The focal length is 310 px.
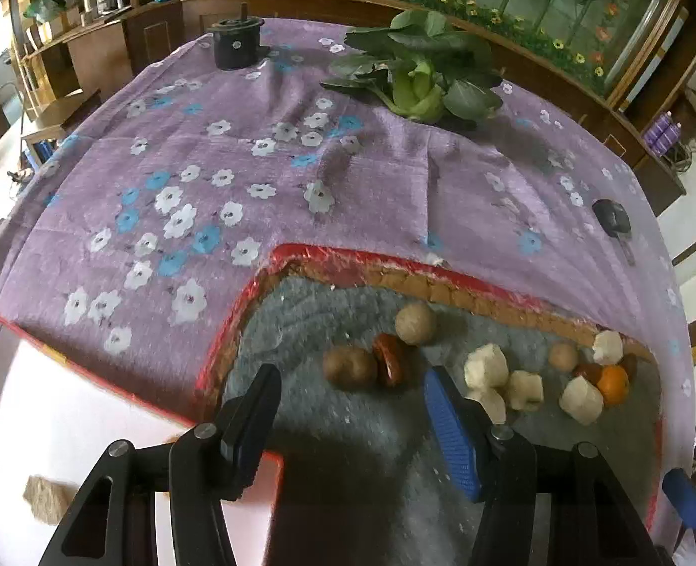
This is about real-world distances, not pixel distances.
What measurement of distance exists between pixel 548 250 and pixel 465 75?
0.17 meters

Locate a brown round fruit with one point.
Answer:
[349,368]

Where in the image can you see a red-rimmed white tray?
(80, 423)

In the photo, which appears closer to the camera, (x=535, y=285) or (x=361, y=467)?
(x=361, y=467)

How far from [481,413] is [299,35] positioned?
0.53 metres

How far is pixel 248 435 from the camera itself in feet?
0.25

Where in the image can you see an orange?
(613,385)

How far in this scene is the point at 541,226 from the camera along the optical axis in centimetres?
24.3

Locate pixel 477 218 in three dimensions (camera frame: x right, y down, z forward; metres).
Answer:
(0.102, -0.052, 0.226)

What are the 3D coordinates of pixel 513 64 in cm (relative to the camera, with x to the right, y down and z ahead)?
(61.2, -83.0, 81.7)

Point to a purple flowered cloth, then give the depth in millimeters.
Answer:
(255, 172), 215 millimeters

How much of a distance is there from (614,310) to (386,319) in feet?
0.78

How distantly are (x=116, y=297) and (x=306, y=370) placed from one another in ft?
0.43

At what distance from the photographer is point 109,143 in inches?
8.48

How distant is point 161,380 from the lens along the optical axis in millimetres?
141

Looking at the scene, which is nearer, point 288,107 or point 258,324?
point 258,324

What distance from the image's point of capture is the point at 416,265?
0.18m

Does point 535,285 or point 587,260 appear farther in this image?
point 587,260

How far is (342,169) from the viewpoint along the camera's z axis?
0.23m

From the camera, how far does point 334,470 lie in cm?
13.0

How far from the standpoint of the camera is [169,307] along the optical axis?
0.526 ft
